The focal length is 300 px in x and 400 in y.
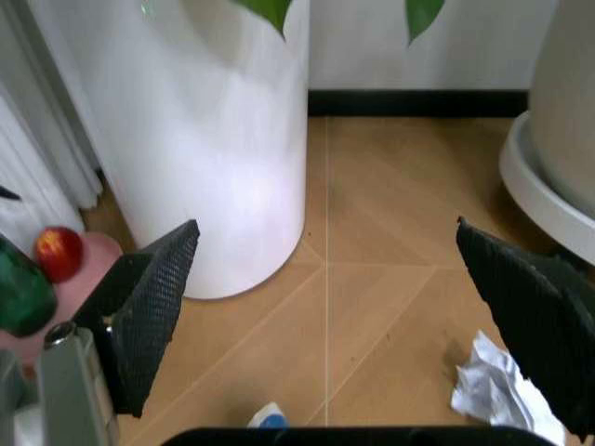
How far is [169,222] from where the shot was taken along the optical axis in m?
0.447

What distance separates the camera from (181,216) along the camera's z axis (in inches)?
17.20

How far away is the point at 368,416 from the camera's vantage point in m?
0.406

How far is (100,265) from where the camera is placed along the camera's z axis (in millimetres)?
551
